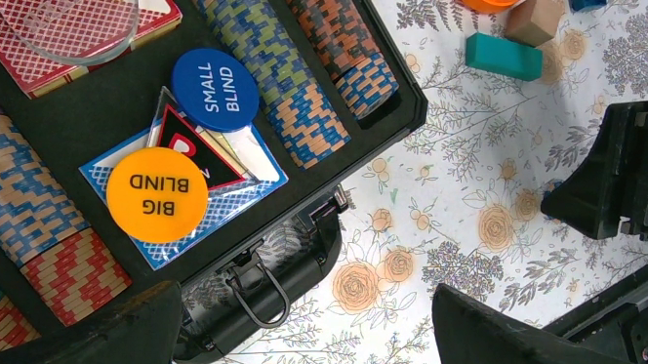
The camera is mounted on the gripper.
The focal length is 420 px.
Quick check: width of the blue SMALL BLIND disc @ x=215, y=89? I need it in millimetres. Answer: Just about 48mm.
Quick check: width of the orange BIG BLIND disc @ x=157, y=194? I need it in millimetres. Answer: Just about 49mm.
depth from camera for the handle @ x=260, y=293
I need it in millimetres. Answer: That's 282mm.
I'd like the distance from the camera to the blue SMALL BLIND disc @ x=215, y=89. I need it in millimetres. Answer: Its depth is about 224mm.
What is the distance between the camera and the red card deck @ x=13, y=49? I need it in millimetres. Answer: 201mm from the camera.
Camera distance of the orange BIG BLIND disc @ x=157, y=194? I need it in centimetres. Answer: The camera is 21.0cm from the orange BIG BLIND disc @ x=157, y=194.
